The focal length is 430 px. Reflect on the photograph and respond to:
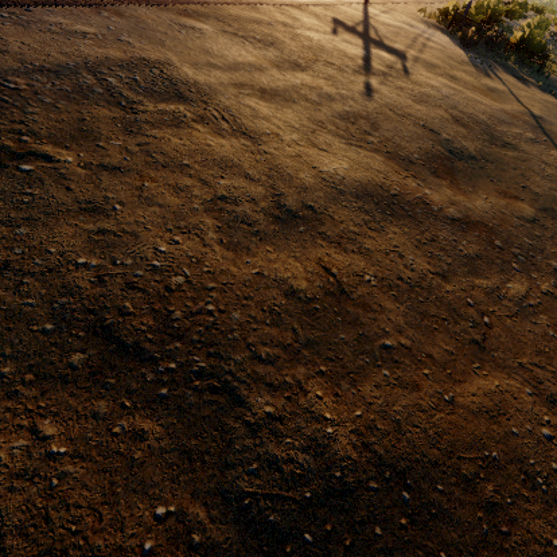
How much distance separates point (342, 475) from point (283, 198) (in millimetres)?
2873

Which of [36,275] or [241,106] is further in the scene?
[241,106]

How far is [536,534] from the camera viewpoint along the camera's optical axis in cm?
306

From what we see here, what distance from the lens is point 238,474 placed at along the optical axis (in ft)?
8.86

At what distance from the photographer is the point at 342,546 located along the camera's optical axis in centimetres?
264

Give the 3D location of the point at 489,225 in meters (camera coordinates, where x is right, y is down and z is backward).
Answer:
(3.18, -0.81, -6.17)

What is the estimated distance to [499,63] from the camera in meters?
17.4

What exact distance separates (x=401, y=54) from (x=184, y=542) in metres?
13.5

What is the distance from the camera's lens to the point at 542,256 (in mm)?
6046

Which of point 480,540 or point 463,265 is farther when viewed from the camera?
point 463,265

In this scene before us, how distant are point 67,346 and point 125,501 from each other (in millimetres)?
1020

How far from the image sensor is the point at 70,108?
15.5 feet

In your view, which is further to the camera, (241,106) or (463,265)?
(241,106)

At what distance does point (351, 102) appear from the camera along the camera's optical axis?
7.64 metres

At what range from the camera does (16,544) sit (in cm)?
224

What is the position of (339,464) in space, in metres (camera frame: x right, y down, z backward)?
(0.41, 1.18, -2.91)

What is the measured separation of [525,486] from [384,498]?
1.26 metres

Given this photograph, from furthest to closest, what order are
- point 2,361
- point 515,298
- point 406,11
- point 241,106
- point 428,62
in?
1. point 406,11
2. point 428,62
3. point 241,106
4. point 515,298
5. point 2,361

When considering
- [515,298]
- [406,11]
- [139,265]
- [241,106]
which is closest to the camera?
[139,265]

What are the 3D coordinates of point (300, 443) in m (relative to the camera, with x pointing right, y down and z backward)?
(0.16, 1.05, -2.93)

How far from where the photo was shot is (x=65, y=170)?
403 centimetres

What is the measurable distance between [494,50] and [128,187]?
71.5 feet

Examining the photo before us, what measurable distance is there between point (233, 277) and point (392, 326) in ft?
5.01
